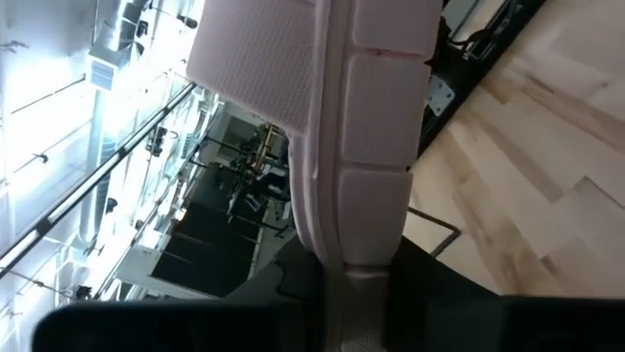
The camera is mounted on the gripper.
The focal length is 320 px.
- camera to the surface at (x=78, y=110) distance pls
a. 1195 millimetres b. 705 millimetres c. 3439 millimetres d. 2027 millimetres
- c
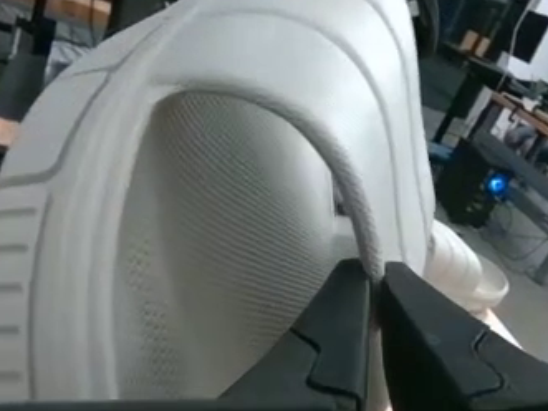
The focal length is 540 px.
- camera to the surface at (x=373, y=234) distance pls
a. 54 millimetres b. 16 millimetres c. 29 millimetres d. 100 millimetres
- d
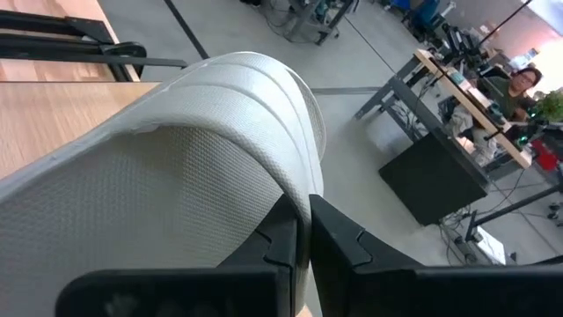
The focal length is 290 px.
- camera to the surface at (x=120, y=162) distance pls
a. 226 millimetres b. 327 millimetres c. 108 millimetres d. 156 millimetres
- c
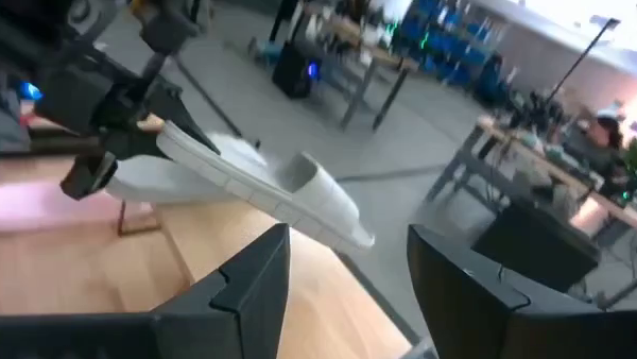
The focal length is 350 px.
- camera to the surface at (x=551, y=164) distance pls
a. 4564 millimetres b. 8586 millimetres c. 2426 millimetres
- c
